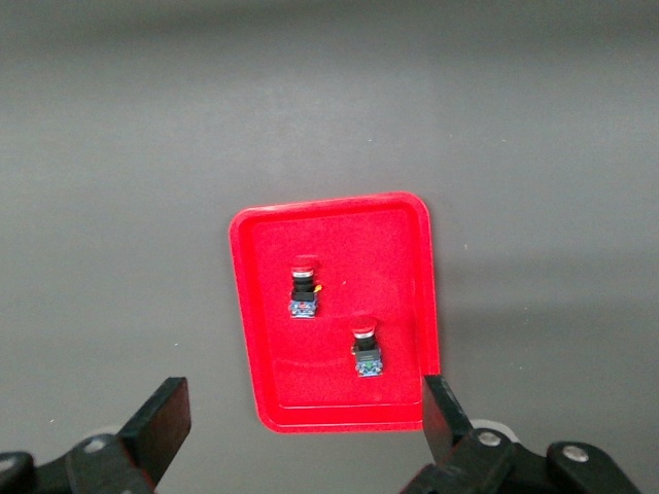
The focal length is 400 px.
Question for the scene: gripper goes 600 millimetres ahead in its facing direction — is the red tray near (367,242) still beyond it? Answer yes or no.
No

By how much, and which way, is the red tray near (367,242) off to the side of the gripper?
From here, 56 millimetres right.

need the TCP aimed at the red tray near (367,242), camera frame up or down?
The answer is up.

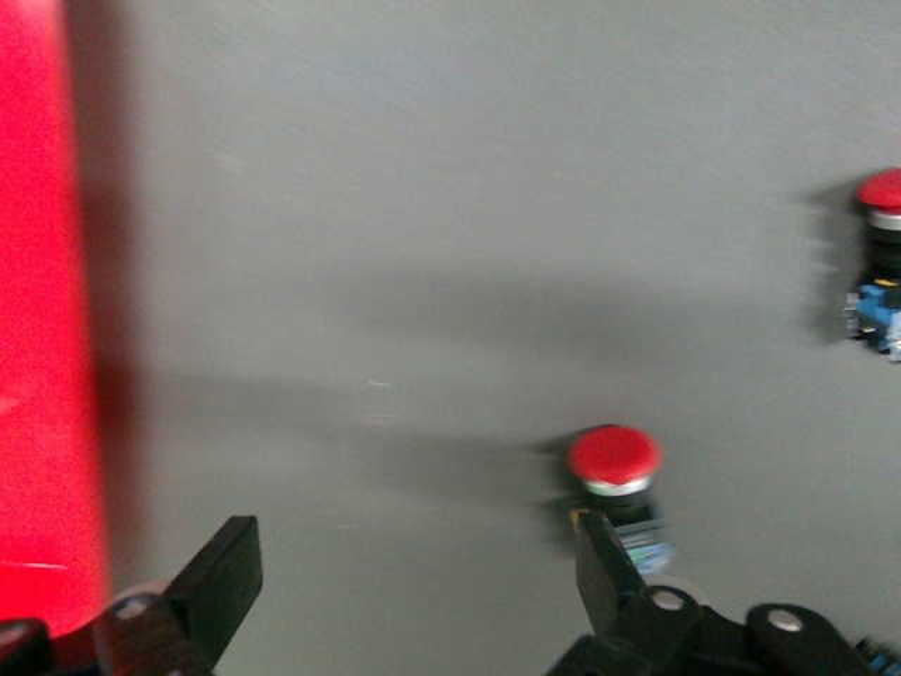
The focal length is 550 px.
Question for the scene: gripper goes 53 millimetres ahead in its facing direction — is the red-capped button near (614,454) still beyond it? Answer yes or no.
Yes

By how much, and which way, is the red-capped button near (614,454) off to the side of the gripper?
From here, 88 millimetres right.

